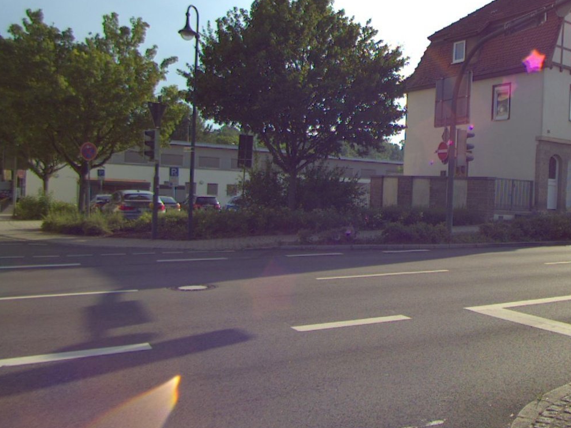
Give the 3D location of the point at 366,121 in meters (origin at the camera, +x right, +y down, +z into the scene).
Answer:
(3.17, -3.43, 21.82)

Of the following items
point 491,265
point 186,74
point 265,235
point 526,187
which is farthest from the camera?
point 526,187

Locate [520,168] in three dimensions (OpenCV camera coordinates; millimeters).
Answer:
(10080, -1885, 23168)

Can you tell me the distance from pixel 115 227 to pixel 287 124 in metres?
6.65

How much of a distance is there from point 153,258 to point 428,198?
1456cm

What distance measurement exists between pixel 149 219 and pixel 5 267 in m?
7.42

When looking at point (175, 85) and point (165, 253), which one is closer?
point (165, 253)

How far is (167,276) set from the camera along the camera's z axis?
10.3m

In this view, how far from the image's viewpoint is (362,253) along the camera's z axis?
13.7m

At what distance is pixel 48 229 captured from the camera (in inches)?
802

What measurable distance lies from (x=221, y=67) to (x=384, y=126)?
612 cm

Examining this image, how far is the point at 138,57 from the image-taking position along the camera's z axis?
878 inches

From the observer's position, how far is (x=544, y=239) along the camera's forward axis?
17.9 m

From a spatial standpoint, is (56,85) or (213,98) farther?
(56,85)

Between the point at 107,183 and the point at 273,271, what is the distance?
3076cm

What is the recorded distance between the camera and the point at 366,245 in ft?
50.7

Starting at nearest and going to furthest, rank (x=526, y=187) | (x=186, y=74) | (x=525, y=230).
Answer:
(x=525, y=230)
(x=186, y=74)
(x=526, y=187)

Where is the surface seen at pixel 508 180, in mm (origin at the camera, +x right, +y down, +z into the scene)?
(9828, -1387, 23867)

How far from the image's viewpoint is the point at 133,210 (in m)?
22.9

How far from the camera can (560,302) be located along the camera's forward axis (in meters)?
7.35

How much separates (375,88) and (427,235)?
220 inches

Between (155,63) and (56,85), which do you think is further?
(155,63)

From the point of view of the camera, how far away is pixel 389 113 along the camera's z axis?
2080 centimetres
